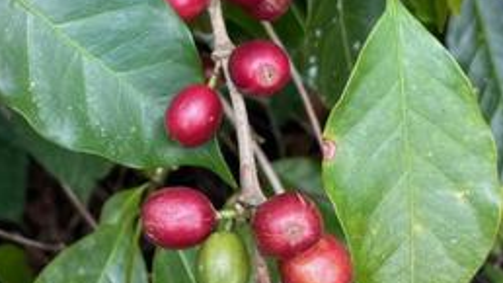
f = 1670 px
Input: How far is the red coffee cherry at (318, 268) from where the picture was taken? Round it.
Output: Roughly 13 inches
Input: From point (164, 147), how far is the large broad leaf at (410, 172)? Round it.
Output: Roughly 2 inches
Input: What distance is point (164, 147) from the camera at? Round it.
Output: Roughly 13 inches
